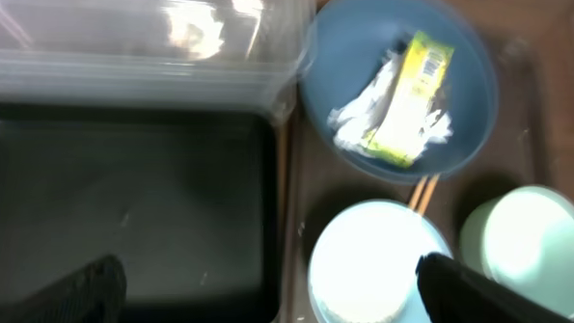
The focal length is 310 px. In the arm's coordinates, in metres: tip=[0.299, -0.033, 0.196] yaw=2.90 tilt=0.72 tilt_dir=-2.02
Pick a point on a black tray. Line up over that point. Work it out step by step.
Black tray: at (139, 184)
Going straight down, the gripper lands at: (228, 248)
Offset right in the image ≈ -0.084 m
Offset up in the image ≈ 0.057 m
Image right, in the arm's axes = (cos(yaw), sin(yaw)) = (cos(2.90), sin(2.90)) = (-0.971, 0.239)
Image up, in the arm's axes = (-sin(yaw), cos(yaw)) = (-0.239, -0.971)
Move = offset right × image right + offset up × image up = -0.084 × (-0.971, 0.239) + 0.057 × (-0.239, -0.971) = (0.068, -0.075) m
Goal = tip + move = (0.299, -0.033) + (0.068, -0.075) = (0.367, -0.108) m
Distance to move = √(0.068² + (-0.075)²) = 0.101 m
Lined up to begin with (within 0.02 m)? 0.101 ≥ 0.02, so no
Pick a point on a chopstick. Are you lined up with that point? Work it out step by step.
Chopstick: at (424, 189)
Going straight down, the gripper lands at: (228, 248)
Offset right in the image ≈ 0.204 m
Offset up in the image ≈ 0.062 m
Image right, in the arm's axes = (cos(yaw), sin(yaw)) = (cos(2.90), sin(2.90)) = (-0.971, 0.239)
Image up, in the arm's axes = (-sin(yaw), cos(yaw)) = (-0.239, -0.971)
Move = offset right × image right + offset up × image up = 0.204 × (-0.971, 0.239) + 0.062 × (-0.239, -0.971) = (-0.213, -0.011) m
Goal = tip + move = (0.299, -0.033) + (-0.213, -0.011) = (0.086, -0.044) m
Distance to move = √((-0.213)² + (-0.011)²) = 0.213 m
Lined up (within 0.02 m)? 0.213 ≥ 0.02, so no
